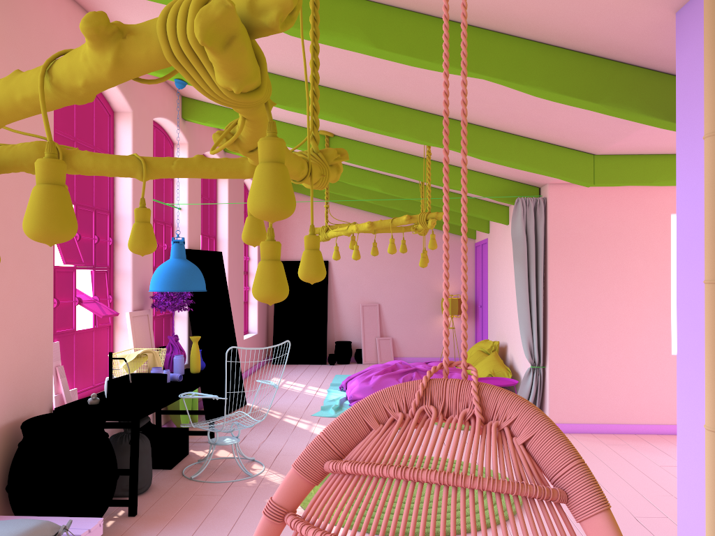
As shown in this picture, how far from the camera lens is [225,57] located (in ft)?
3.30

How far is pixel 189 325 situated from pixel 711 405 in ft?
22.7

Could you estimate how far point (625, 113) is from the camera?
3.64m

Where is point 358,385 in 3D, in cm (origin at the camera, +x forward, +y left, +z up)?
(899, -2, -160)

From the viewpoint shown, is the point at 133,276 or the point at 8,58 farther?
the point at 133,276

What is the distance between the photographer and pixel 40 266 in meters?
4.64

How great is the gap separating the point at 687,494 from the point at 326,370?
382 inches

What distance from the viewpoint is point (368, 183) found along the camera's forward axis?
31.9 ft

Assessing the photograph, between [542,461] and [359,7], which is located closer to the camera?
[542,461]

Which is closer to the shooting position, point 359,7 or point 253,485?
point 359,7

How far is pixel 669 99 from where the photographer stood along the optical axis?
3.58 metres

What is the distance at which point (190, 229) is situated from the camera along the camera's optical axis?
26.8ft

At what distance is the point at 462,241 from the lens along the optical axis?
1.28m

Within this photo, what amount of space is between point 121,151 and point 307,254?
4855 mm

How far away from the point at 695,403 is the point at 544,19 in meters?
2.09

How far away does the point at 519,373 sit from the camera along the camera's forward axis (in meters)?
8.88

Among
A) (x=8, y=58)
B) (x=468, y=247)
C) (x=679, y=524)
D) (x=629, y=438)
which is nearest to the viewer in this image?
(x=679, y=524)

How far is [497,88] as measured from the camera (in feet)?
15.0

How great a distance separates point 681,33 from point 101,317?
4.92 m

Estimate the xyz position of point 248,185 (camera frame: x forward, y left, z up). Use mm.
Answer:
(12290, 2155, 1770)

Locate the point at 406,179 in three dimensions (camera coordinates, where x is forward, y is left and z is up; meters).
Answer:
(9.64, -0.77, 1.49)

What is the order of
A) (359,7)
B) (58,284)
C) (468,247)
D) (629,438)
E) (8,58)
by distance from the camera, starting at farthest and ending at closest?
(468,247) > (629,438) > (58,284) > (8,58) > (359,7)

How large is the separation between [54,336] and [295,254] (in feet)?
27.6
